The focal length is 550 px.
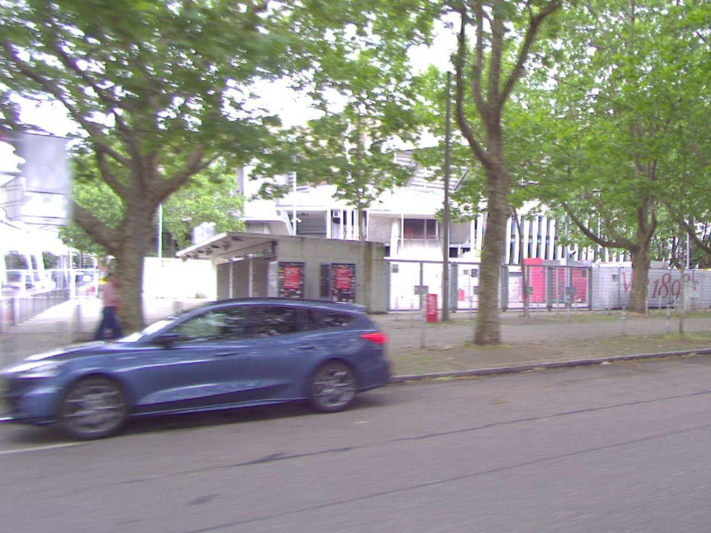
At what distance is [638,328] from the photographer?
55.1ft

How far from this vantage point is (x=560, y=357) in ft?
37.3

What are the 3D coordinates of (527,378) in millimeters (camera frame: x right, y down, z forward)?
(2977, 1866, 9186)

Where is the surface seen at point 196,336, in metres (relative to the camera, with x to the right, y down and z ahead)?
(-1.82, 0.78, 6.62)

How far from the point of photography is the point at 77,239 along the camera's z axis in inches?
2557

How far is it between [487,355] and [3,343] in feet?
36.8

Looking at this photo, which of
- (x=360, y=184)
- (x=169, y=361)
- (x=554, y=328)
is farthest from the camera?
(x=360, y=184)

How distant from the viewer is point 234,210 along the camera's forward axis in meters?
82.3

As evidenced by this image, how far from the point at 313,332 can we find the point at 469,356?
5123 millimetres

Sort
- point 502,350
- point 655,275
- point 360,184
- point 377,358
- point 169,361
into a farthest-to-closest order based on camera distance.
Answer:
point 655,275 > point 360,184 > point 502,350 > point 377,358 > point 169,361

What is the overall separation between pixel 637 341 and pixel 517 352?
171 inches

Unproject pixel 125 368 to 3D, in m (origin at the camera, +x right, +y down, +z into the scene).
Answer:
(-2.49, 1.08, 6.33)

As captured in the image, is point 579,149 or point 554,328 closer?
point 579,149

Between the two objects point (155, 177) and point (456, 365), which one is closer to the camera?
point (456, 365)

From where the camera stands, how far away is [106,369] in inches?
246

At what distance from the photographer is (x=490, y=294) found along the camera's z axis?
12.7 m

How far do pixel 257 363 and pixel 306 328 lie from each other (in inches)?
30.7

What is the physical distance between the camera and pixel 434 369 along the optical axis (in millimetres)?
10126

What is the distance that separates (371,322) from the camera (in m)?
7.68

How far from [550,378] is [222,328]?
542cm

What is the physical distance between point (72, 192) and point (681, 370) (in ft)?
34.4

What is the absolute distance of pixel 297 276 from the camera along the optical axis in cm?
2315

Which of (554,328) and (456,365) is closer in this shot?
(456,365)
